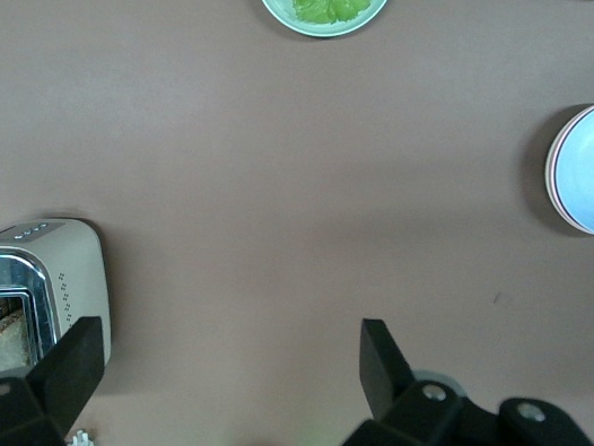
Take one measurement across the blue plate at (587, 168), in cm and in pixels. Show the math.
Real size ≈ 15.8 cm
Edge pixels: (584, 116), (584, 228)
Size in pixels = 228 - 116 = 112 px
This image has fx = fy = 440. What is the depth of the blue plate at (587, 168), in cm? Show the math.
Distance = focal length × real size / size in pixels = 440 × 15.8 / 112 = 62.1 cm
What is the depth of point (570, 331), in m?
0.684
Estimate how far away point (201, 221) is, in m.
0.664
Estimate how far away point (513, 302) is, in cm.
67.8
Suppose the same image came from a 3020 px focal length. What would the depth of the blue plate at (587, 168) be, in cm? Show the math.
Distance = focal length × real size / size in pixels = 3020 × 15.8 / 112 = 426.0 cm
